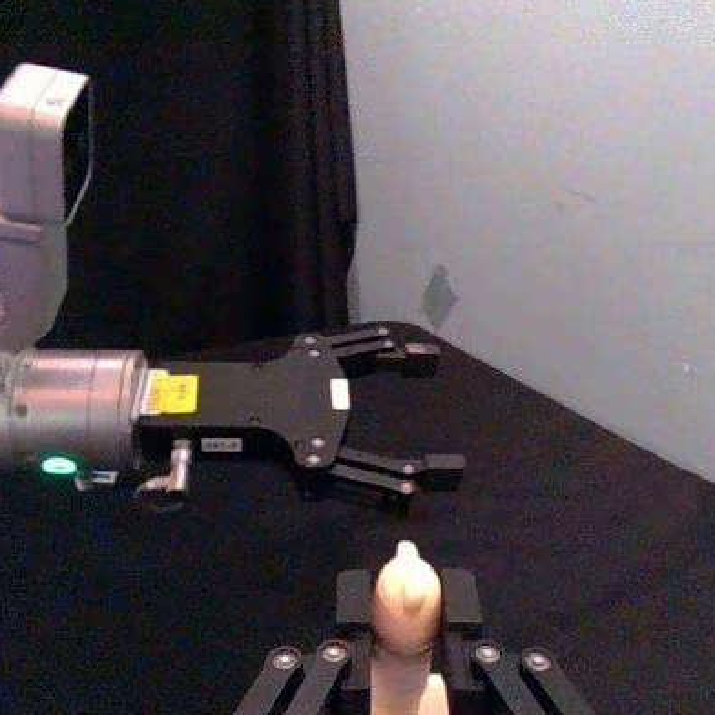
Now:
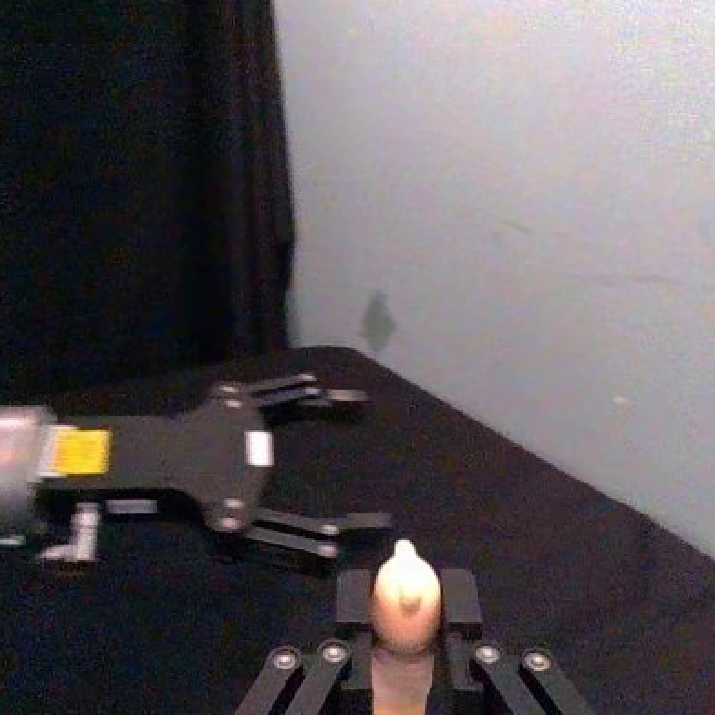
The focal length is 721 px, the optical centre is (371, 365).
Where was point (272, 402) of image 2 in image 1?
[350, 353]
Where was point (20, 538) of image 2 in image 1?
[114, 475]
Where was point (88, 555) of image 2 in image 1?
[184, 486]
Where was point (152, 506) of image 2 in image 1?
[237, 445]
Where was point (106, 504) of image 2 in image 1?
[197, 442]
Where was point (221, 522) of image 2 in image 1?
[307, 459]
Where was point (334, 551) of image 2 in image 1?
[412, 489]
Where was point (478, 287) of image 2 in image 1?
[544, 257]
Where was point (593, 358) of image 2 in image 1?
[661, 326]
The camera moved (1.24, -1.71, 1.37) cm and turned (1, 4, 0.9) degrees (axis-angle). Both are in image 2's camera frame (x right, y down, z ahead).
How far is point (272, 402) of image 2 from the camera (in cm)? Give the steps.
In image 1: (350, 353)
Lens distortion: small
With the camera's turn undone = (350, 353) rotated by (-1, -4, -0.9) degrees = (299, 366)
Parallax in y = 366 - 402 = -36 px
Pixels from centre = 366 - 365 = 1 px
Depth = (focal length * move down - pixels from centre * move ahead) / parallax = (721 * (-1.71) - 1 * 1.37) / (-36) = (-1232.91 - 1.37) / (-36) = -1234.28 / (-36) = 34.3 cm
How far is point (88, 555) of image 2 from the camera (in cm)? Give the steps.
In image 1: (184, 486)
Lens distortion: small
With the camera's turn undone = (184, 486) rotated by (-1, -4, -0.9) degrees = (131, 505)
Parallax in y = 505 - 555 = -50 px
Pixels from centre = 505 - 365 = 140 px
Depth = (focal length * move down - pixels from centre * move ahead) / parallax = (721 * (-1.71) - 140 * 1.37) / (-50) = (-1232.91 - 191.8) / (-50) = -1424.71 / (-50) = 28.5 cm
